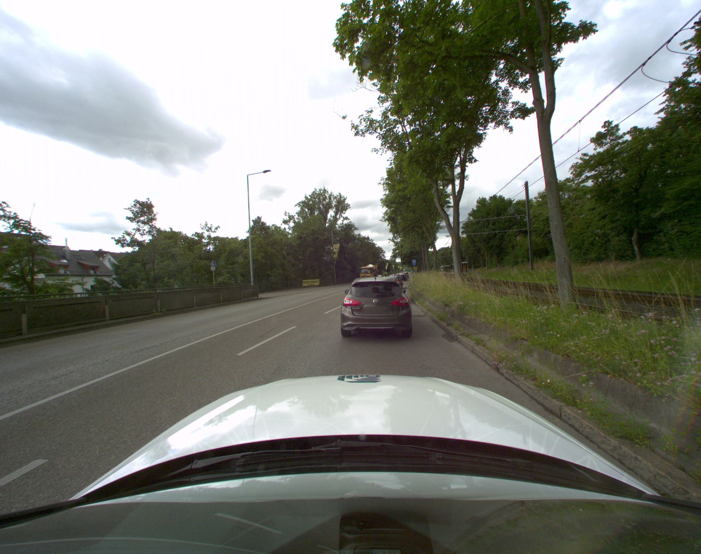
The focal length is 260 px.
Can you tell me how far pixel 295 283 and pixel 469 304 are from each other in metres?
36.8

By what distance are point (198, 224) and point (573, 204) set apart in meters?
42.3

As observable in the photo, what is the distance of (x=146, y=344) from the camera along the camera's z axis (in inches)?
246

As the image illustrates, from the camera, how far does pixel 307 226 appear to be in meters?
55.4

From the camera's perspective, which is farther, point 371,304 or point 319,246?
point 319,246

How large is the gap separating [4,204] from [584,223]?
38583mm

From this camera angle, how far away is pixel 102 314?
29.6 ft

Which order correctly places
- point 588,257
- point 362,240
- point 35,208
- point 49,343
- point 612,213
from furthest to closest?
point 362,240 → point 588,257 → point 612,213 → point 35,208 → point 49,343

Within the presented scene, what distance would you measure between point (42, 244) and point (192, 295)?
833 centimetres

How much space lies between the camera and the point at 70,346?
20.3 ft

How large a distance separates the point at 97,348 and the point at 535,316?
9085 mm

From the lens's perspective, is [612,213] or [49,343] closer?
[49,343]

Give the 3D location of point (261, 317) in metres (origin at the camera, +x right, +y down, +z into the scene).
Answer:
(-3.66, 1.61, 10.21)

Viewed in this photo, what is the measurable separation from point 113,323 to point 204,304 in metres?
5.22

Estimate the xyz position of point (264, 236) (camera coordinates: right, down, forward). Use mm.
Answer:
(-12846, -5438, 36958)

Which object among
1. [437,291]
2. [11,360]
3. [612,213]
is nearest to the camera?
[11,360]

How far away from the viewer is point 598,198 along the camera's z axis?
19.2m

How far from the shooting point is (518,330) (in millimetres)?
4643

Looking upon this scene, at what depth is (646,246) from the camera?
1802cm

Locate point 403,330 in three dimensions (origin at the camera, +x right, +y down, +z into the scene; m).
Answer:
(1.21, 1.38, 6.59)

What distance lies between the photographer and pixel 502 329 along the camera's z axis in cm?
494

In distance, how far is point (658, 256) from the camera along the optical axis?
56.0 ft

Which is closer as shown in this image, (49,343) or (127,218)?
(49,343)
